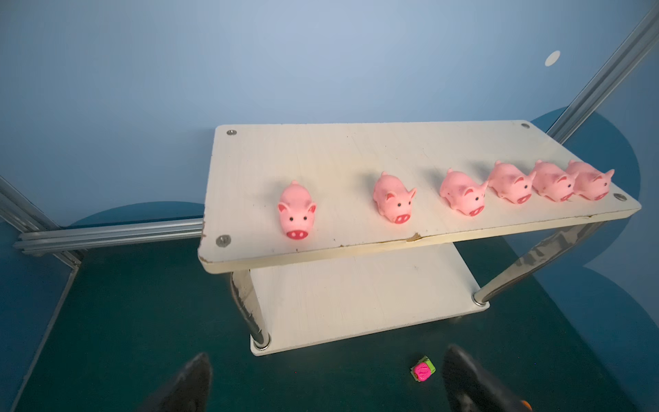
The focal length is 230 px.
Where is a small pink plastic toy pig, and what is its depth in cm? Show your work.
Location: (296, 206)
Edges: (292, 238), (300, 185)
Apparent span = sqrt((300 - 292)^2 + (238 - 185)^2) = 54 px
Actual span: about 4.3 cm
Depth = focal length * actual span / apparent span = 230 * 4.3 / 54 = 18.3 cm
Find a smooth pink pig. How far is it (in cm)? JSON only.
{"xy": [511, 183], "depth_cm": 24.6}
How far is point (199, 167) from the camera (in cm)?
46.0
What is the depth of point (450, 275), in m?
0.530
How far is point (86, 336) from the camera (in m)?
0.437
